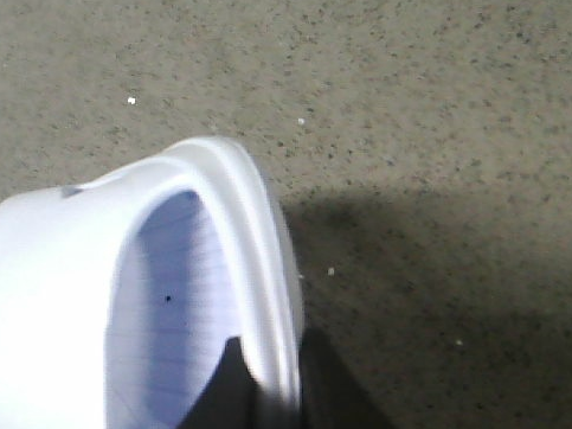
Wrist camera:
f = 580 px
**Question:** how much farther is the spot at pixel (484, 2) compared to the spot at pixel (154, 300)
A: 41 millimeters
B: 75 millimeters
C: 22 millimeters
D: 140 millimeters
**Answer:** D: 140 millimeters

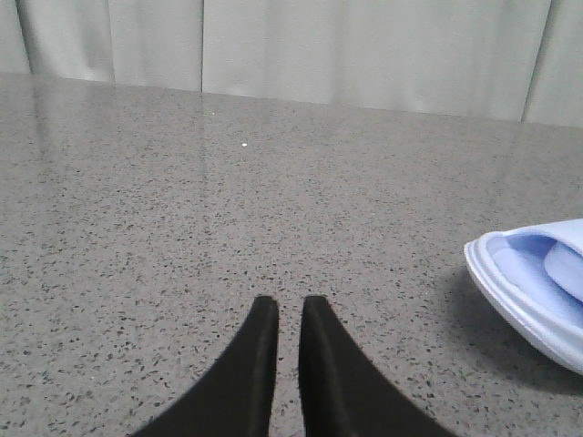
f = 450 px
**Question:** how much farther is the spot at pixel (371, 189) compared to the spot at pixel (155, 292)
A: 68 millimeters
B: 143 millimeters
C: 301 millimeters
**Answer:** B: 143 millimeters

